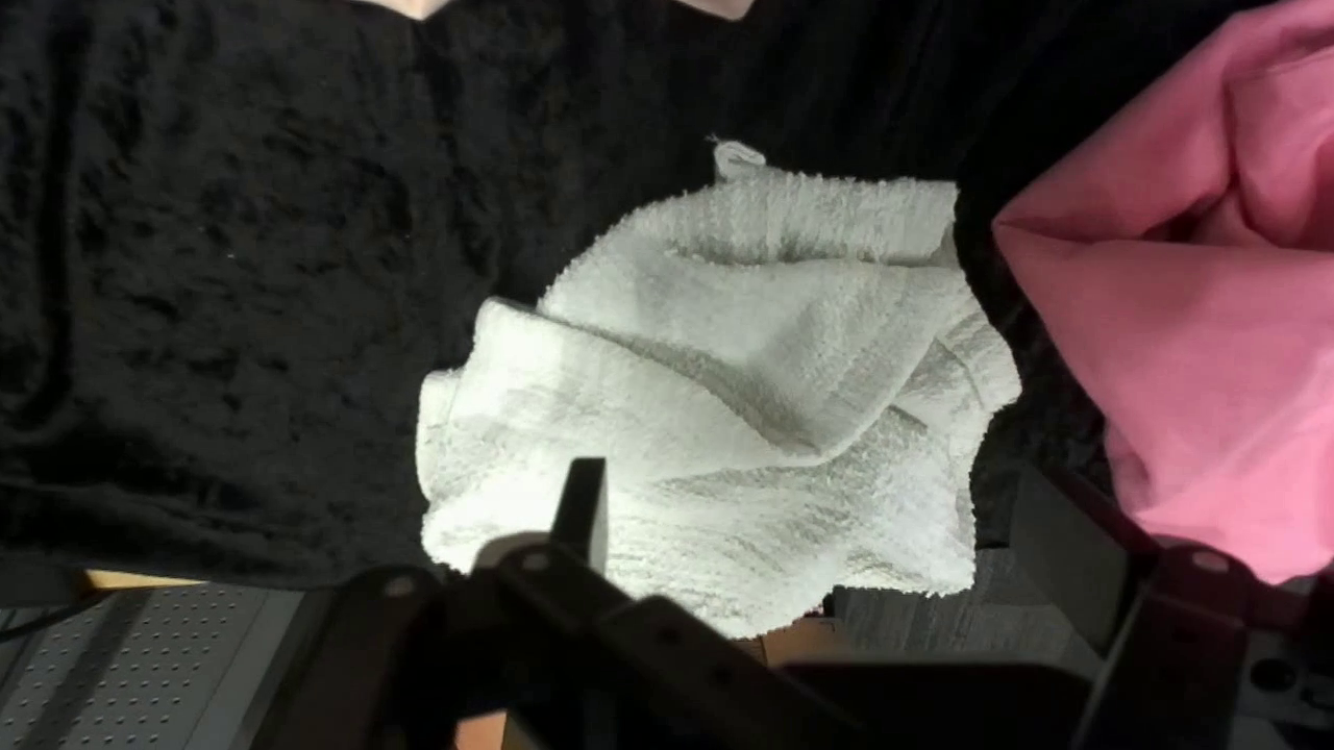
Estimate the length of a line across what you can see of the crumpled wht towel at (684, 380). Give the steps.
Real span ≈ 15.4 cm
Endpoints: (472, 341), (983, 437)
Span in pixels = √((983 - 472)² + (437 - 341)²) = 520 px
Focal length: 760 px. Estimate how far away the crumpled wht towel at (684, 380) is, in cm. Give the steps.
Distance = focal length × real span / span in pixels = 760 × 15.4 / 520 = 22.5 cm
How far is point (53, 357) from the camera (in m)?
0.245
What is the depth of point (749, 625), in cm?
23.9
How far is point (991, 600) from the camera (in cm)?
157.3
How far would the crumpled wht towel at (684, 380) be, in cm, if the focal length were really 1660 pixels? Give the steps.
Distance = focal length × real span / span in pixels = 1660 × 15.4 / 520 = 49.2 cm
